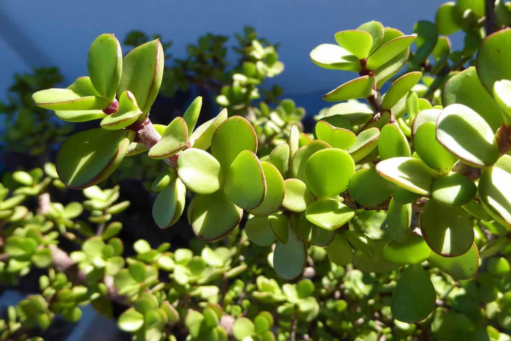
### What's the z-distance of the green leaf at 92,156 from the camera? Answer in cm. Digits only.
10.5

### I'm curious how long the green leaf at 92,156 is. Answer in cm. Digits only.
1.8

